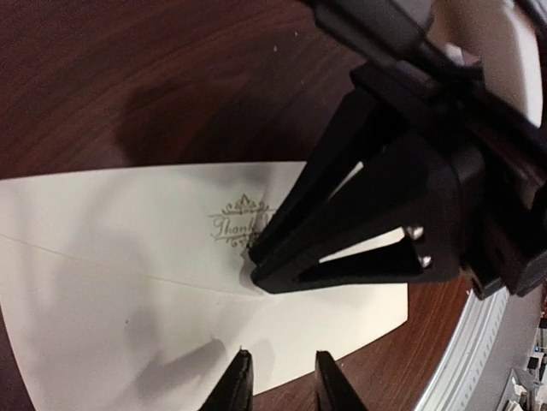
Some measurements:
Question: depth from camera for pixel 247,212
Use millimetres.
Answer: 126mm.

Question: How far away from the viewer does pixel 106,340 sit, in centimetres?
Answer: 9.2cm.

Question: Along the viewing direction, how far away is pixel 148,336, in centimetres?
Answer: 10.0cm.

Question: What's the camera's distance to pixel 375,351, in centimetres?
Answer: 16.5cm.

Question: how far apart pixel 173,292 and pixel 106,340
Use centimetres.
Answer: 3.5cm.

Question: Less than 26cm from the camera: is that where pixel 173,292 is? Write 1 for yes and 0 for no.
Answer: 1

